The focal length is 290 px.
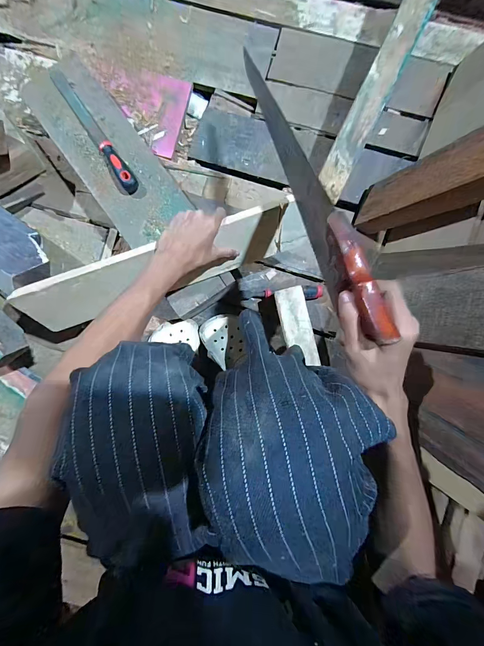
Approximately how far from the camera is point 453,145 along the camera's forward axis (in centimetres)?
45.1

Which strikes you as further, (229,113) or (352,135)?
(229,113)

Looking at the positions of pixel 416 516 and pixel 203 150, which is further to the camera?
pixel 203 150

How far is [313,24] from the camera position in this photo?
2.144 ft

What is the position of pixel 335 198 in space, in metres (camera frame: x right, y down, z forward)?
(0.184, -0.246, 0.564)

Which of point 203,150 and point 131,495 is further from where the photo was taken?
point 203,150

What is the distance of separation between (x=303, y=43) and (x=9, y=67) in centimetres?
67.7

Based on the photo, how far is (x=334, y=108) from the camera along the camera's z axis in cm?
65.9

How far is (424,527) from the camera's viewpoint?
302 millimetres

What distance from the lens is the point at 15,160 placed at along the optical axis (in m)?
0.60

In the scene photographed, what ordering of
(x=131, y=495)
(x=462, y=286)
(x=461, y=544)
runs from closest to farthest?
(x=131, y=495) < (x=462, y=286) < (x=461, y=544)

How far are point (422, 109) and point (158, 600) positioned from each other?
3.060 ft

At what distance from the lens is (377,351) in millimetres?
283

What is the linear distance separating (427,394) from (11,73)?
1.05 m

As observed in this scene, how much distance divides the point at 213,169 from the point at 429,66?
1.799ft

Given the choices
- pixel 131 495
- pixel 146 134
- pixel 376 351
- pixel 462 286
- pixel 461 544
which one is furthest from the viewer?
pixel 146 134

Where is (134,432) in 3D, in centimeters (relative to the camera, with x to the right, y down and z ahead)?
(-6.4, 6.5, 17.2)

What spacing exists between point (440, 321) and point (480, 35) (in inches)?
30.12

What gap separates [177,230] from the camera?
0.42 metres

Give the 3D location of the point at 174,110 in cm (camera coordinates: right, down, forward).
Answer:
(-15.7, -49.1, 66.8)

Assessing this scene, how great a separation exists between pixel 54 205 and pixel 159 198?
0.28 m

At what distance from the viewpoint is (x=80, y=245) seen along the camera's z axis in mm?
659

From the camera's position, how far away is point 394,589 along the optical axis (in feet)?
0.90
